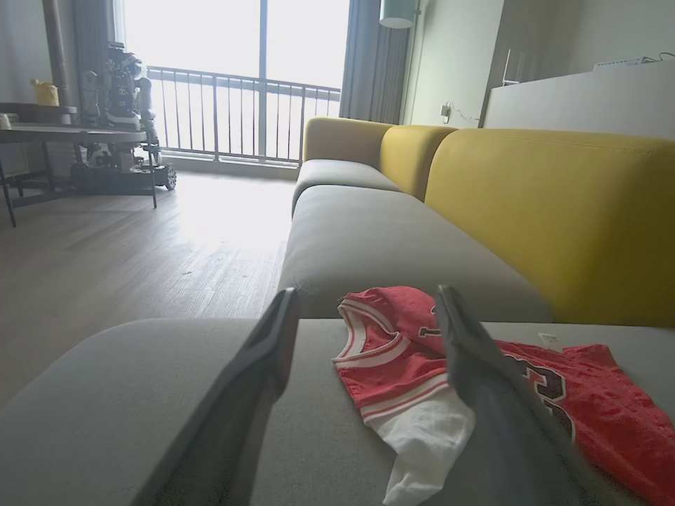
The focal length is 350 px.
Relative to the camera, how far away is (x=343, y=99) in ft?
10.475

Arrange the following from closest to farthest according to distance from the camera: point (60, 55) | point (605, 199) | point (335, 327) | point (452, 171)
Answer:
point (335, 327), point (605, 199), point (452, 171), point (60, 55)

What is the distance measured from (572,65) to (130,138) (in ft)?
7.242

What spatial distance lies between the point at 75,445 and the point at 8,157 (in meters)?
2.754

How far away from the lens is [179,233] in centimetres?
178.3

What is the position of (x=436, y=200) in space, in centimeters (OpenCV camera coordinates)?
(41.5, -22.1, 142.2)

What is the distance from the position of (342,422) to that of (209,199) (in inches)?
94.79

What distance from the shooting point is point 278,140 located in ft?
11.270

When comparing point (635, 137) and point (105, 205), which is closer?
point (635, 137)

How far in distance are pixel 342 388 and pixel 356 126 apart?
2418 mm

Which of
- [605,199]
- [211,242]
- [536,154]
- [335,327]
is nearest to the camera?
[335,327]

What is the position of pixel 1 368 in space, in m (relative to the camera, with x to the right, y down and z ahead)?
(-0.812, 0.280, 0.851)

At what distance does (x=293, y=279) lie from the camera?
0.693 metres

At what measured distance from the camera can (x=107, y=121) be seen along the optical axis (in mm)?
2336

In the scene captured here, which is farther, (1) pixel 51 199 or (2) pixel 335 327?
(1) pixel 51 199

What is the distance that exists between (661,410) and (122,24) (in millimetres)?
4020

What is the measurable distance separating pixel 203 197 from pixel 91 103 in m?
0.936

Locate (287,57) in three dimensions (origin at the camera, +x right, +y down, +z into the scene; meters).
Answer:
(-0.462, -1.817, 3.154)

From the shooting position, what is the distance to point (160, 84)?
3191 millimetres

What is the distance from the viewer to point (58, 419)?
0.315m

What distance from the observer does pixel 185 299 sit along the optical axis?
3.961ft

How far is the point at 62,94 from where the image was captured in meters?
2.594
